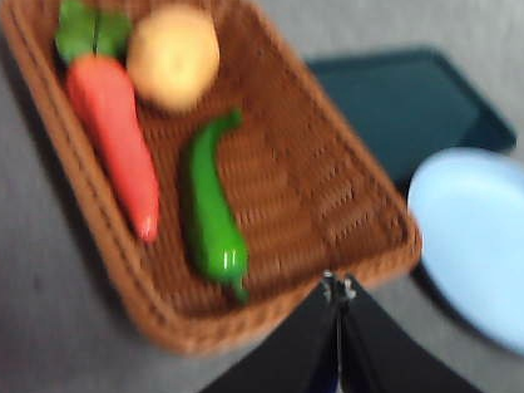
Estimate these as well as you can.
Operator: Between the orange carrot-like vegetable at (99,84) and the long glossy green pepper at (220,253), which sits closer to the tool tip?
Robot: the long glossy green pepper
Operator: How far ahead of the fingertips, along the gripper's axis, is the brown wicker basket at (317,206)?
Robot: 0.280m
Operator: what sideways move puts the gripper in line with the brown wicker basket?
Robot: left by 0.016m
